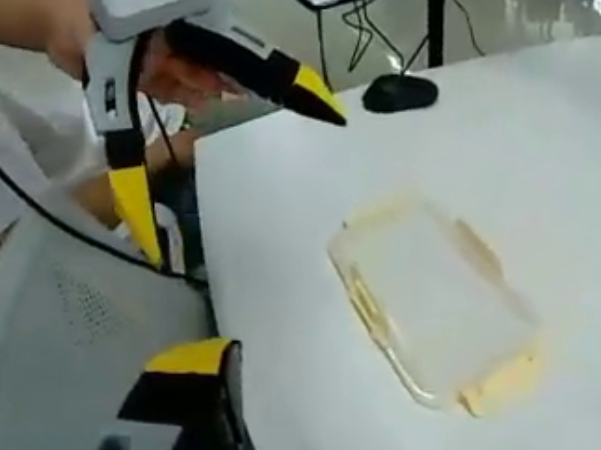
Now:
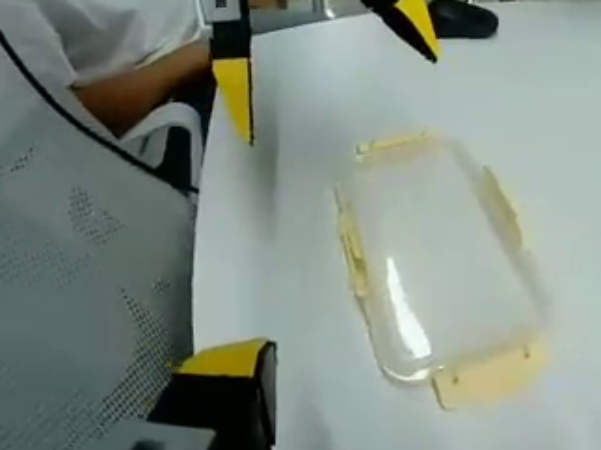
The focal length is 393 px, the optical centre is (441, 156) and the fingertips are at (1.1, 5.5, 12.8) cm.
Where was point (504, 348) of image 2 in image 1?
[511, 358]
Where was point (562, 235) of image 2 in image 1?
[535, 262]
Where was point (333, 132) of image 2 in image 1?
[316, 211]
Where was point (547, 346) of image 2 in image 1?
[547, 350]
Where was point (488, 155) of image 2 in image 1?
[458, 208]
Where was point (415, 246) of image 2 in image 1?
[413, 294]
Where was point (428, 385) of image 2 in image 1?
[458, 402]
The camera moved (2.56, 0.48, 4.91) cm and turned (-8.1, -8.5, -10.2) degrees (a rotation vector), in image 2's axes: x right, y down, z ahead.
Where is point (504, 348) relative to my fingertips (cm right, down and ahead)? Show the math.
Match in image 1: (511, 358)
Lens distortion: too large to triangulate
Estimated depth ≈ 20.3 cm
Right of the camera ≈ 3.6 cm
Down from the camera ≈ 11.0 cm
Offset = (right, down, depth) − fingertips = (3.6, 11.0, 20.3) − (1.1, 5.5, 12.8) = (2.5, 5.5, 7.5) cm
Between the fingers? no
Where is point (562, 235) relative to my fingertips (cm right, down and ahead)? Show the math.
Match in image 1: (535, 262)
Lens distortion: too large to triangulate
Estimated depth ≈ 26.3 cm
Right of the camera ≈ 8.6 cm
Down from the camera ≈ 5.6 cm
Offset = (right, down, depth) − fingertips = (8.6, 5.6, 26.3) − (1.1, 5.5, 12.8) = (7.5, 0.1, 13.5) cm
Between the fingers? no
